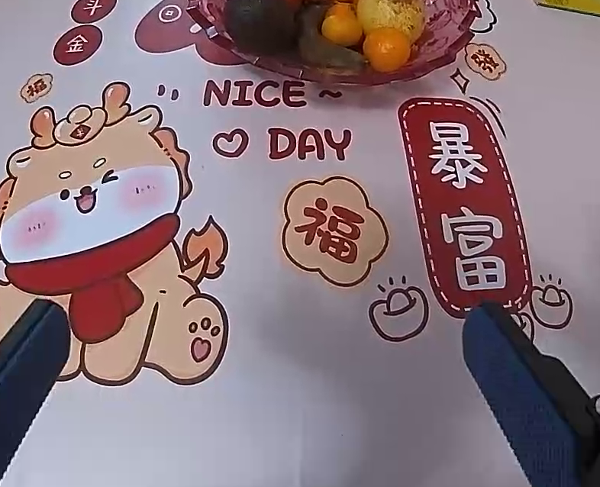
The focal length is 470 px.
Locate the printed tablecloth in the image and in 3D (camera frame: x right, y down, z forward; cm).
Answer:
(264,418), at (-2.1, 11.5, 29.3)

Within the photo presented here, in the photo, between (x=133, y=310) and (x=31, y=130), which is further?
(x=31, y=130)

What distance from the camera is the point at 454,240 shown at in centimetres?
35.5

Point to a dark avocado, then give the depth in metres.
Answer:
[260, 21], 0.336 metres

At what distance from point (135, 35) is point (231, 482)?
16.51 inches

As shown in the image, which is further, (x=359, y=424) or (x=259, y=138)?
(x=259, y=138)

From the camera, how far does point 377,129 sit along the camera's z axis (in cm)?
39.5

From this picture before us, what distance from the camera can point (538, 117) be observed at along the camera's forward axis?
41.8cm

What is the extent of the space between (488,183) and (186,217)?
25.1cm

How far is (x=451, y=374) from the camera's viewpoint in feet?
1.023

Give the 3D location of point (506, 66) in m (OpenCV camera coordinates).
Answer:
(0.227, -0.181, 0.445)

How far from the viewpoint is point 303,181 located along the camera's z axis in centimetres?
36.8

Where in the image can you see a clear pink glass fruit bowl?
[447, 21]

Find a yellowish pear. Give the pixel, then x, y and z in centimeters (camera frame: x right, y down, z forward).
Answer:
(390,6), at (8.2, -20.1, 36.3)

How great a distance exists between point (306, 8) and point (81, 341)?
13.93 inches

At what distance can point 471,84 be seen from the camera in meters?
0.428

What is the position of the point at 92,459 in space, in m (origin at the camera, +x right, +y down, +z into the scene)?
(-0.132, 0.150, 0.268)

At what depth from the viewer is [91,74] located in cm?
40.2

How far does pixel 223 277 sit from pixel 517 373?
0.856 ft

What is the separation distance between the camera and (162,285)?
0.324m

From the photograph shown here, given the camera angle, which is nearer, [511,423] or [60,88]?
[511,423]
